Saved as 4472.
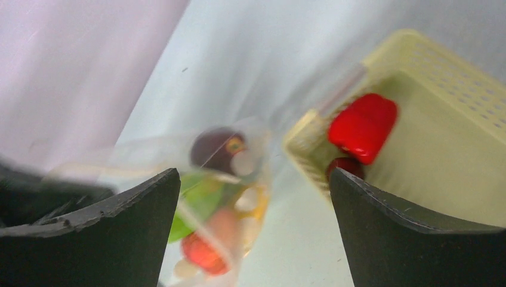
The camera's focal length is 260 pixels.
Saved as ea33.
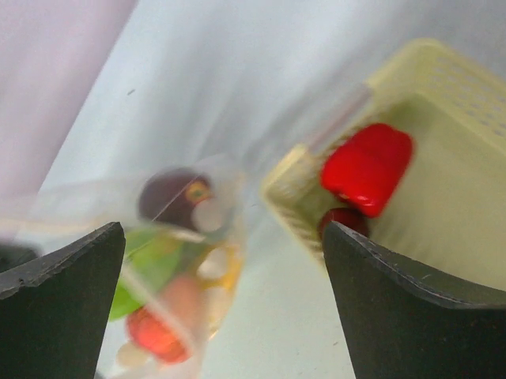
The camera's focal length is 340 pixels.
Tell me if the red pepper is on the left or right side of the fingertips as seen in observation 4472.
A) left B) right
B) right
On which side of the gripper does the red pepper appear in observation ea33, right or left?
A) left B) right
B) right
